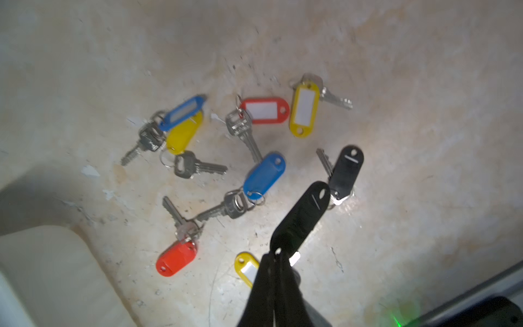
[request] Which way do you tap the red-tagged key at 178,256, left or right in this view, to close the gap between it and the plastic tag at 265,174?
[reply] right
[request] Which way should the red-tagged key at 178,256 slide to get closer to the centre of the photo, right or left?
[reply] right
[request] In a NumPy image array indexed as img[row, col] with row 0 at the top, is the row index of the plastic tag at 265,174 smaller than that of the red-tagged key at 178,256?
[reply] yes
